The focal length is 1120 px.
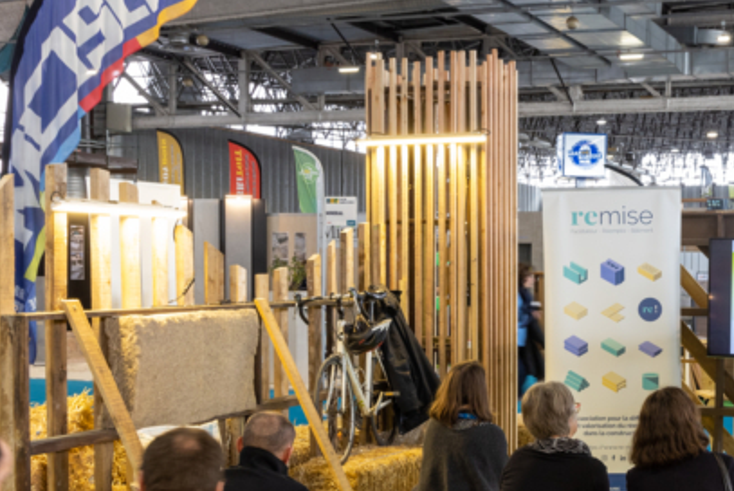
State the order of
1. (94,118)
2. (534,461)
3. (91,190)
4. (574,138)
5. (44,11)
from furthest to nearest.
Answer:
(94,118) > (574,138) > (91,190) > (44,11) > (534,461)

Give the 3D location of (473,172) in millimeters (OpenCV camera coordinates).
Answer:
(752, -511, 7868)

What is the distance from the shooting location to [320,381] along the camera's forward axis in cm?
706

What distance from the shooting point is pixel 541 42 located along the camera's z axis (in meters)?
12.6

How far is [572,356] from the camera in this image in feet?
21.2

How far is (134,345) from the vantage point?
5186 mm

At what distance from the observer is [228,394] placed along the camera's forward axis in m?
5.84

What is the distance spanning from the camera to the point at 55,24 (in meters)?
4.52

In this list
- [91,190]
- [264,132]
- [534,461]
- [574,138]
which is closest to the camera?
[534,461]

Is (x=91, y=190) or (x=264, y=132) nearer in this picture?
(x=91, y=190)

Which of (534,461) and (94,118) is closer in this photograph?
(534,461)

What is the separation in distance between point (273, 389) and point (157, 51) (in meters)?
11.7

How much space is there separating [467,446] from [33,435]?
100 inches

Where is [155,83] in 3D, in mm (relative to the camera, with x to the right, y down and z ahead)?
(-3565, -2751, 20269)

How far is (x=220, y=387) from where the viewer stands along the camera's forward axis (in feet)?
19.0

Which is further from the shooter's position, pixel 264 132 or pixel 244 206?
pixel 264 132

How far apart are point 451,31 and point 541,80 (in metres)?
1.54

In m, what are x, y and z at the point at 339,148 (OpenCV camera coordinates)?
(-0.58, -2.24, 26.76)

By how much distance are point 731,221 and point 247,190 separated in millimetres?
15705

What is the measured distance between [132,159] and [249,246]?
612 centimetres

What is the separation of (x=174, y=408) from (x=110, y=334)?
0.50 metres

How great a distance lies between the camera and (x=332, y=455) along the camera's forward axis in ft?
20.4

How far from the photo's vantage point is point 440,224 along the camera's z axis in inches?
314
